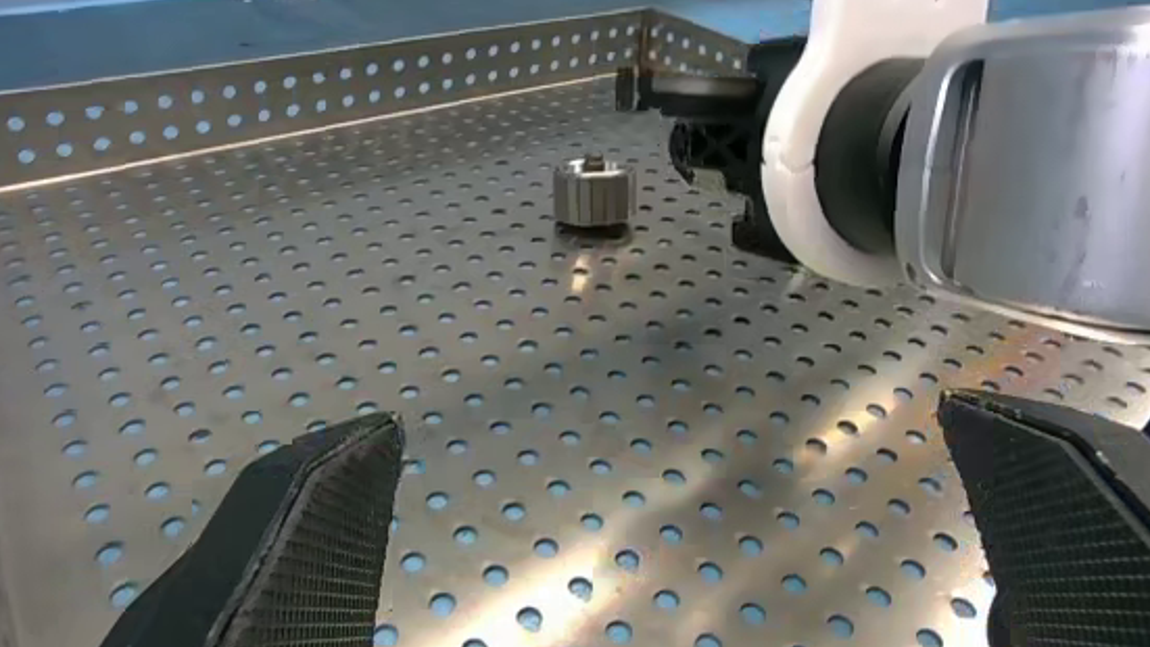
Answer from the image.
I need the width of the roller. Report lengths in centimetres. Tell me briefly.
Around 3.4 cm, I'd say.

